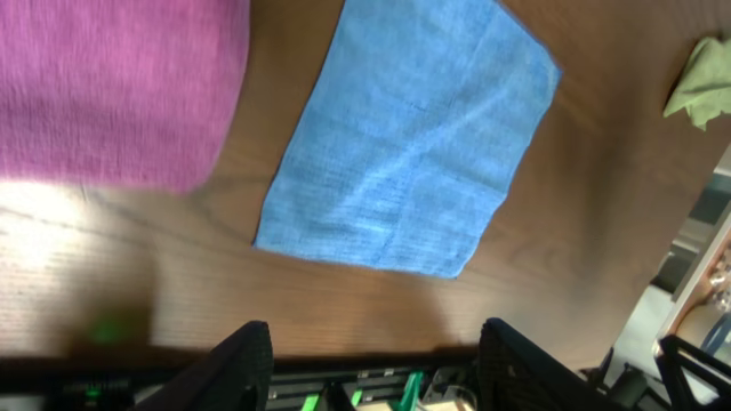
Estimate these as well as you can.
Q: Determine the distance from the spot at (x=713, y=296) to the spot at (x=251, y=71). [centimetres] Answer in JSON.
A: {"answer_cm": 145.2}
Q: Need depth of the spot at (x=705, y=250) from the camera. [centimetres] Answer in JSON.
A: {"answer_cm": 102.5}
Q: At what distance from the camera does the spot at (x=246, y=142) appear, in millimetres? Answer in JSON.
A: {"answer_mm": 308}
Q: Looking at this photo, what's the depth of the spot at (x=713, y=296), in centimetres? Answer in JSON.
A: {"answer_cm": 111.1}
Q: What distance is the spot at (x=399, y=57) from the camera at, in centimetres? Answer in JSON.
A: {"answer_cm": 34.5}
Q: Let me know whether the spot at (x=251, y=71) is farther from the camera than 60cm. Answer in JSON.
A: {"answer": false}
